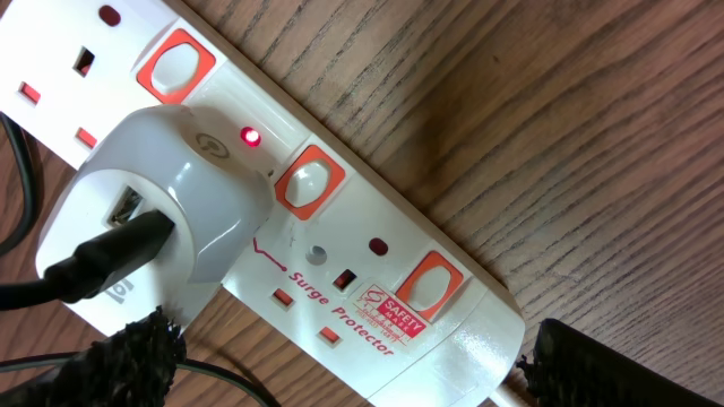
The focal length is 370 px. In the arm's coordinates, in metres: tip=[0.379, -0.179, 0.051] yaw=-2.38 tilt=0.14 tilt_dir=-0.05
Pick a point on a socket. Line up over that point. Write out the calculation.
Socket: at (373, 282)
Going straight down, the gripper lands at: (367, 276)
Error right in the picture ≈ 0.002 m
Error up in the picture ≈ -0.002 m
Picture right, in the arm's axes = (cos(yaw), sin(yaw)) = (cos(-2.38), sin(-2.38)) = (-0.724, -0.690)
Picture up, in the arm's axes = (-sin(yaw), cos(yaw)) = (0.690, -0.724)
Move = error right × picture right + error up × picture up = 0.002 × (-0.724, -0.690) + (-0.002) × (0.690, -0.724) = (-0.003, 0.000) m
Goal = tip + move = (0.379, -0.179) + (-0.003, 0.000) = (0.376, -0.179) m
Distance to move = √((-0.003)² + 0.000²) = 0.003 m
Lined up to begin with (within 0.02 m)? 0.003 < 0.02, so yes
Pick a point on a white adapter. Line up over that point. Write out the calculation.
White adapter: at (206, 187)
Going straight down, the gripper lands at: (367, 276)
Error right in the picture ≈ -0.036 m
Error up in the picture ≈ 0.039 m
Picture right, in the arm's axes = (cos(yaw), sin(yaw)) = (cos(-2.38), sin(-2.38)) = (-0.724, -0.690)
Picture up, in the arm's axes = (-sin(yaw), cos(yaw)) = (0.690, -0.724)
Move = error right × picture right + error up × picture up = -0.036 × (-0.724, -0.690) + 0.039 × (0.690, -0.724) = (0.053, -0.003) m
Goal = tip + move = (0.379, -0.179) + (0.053, -0.003) = (0.432, -0.182) m
Distance to move = √(0.053² + (-0.003)²) = 0.053 m
Lined up to begin with (within 0.02 m)? 0.053 ≥ 0.02, so no
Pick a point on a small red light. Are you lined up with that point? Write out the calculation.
Small red light: at (250, 138)
Going straight down, the gripper lands at: (367, 276)
Error right in the picture ≈ -0.037 m
Error up in the picture ≈ 0.045 m
Picture right, in the arm's axes = (cos(yaw), sin(yaw)) = (cos(-2.38), sin(-2.38)) = (-0.724, -0.690)
Picture up, in the arm's axes = (-sin(yaw), cos(yaw)) = (0.690, -0.724)
Move = error right × picture right + error up × picture up = -0.037 × (-0.724, -0.690) + 0.045 × (0.690, -0.724) = (0.058, -0.007) m
Goal = tip + move = (0.379, -0.179) + (0.058, -0.007) = (0.437, -0.186) m
Distance to move = √(0.058² + (-0.007)²) = 0.058 m
Lined up (within 0.02 m)? 0.058 ≥ 0.02, so no
